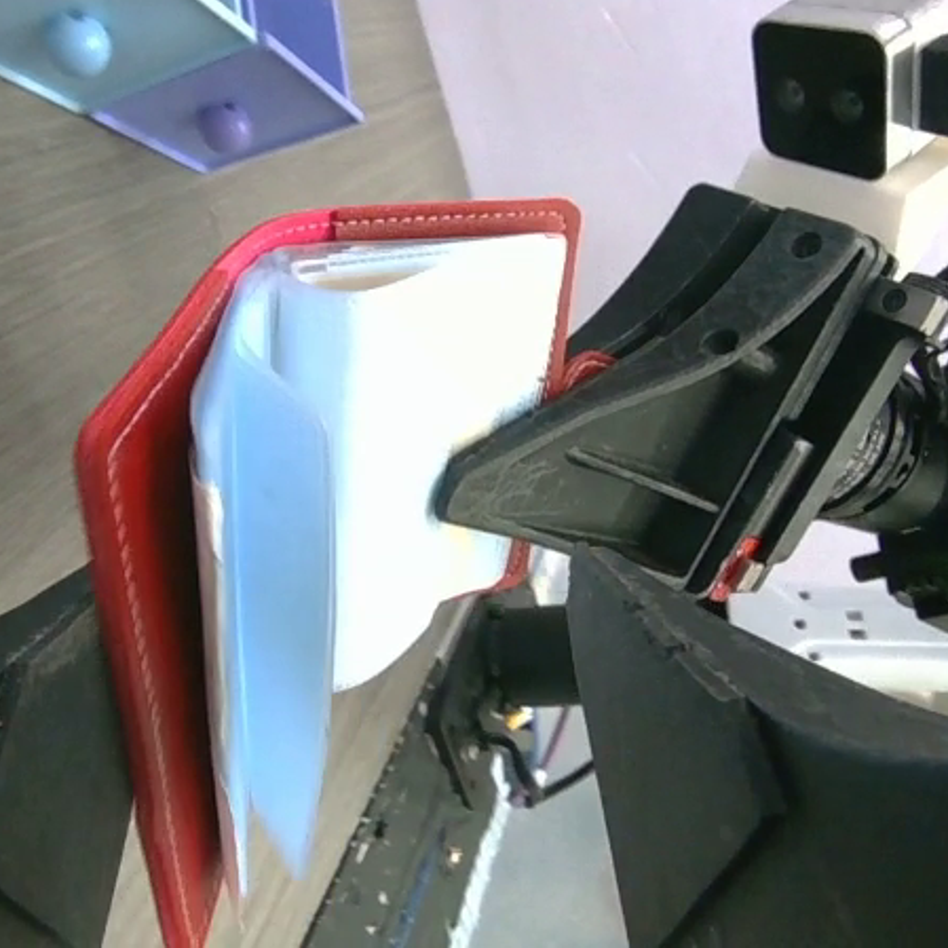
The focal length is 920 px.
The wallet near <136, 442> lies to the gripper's left.
